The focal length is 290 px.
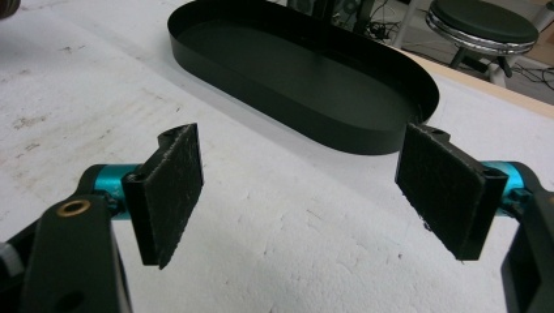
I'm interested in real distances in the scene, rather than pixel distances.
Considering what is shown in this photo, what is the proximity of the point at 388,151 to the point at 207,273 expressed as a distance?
0.561 feet

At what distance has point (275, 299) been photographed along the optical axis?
0.159 m

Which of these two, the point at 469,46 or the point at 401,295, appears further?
the point at 469,46

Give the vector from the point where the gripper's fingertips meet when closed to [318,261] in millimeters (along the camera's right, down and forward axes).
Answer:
(17, 59, 63)

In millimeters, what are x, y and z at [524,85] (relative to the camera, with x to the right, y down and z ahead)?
(1498, -428, 1704)

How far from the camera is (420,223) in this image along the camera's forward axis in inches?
7.95

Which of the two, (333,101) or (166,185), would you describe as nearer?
(166,185)

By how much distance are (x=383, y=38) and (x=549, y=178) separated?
1851 mm

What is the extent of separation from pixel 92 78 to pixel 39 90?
4.2cm

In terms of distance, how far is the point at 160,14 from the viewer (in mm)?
375

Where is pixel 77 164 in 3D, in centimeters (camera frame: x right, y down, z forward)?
(-14.3, 0.6, 20.3)

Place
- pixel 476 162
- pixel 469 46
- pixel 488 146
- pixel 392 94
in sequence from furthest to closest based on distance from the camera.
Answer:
pixel 469 46
pixel 392 94
pixel 488 146
pixel 476 162

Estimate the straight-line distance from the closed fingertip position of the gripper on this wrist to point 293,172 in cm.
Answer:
10.8

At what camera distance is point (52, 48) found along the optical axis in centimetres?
29.6

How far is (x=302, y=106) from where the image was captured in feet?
0.757

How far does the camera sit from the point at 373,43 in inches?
12.69

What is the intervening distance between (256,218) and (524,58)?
258.2 centimetres

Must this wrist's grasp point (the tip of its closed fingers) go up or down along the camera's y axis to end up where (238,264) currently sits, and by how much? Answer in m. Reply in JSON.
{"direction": "down", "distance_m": 0.058}

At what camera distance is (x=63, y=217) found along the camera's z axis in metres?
0.063

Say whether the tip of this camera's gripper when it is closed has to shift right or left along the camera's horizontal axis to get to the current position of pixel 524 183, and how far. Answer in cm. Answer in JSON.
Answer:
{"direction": "right", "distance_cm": 6.1}

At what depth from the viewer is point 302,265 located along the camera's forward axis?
173 millimetres

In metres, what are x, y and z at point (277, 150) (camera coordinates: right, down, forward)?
(0.001, -0.004, 0.234)

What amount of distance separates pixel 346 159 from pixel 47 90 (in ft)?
0.889

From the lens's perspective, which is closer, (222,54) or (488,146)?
(488,146)

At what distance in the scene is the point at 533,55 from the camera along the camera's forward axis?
6.454 ft

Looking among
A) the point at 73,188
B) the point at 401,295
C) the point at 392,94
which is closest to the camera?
the point at 401,295

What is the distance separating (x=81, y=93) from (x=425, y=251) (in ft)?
1.009
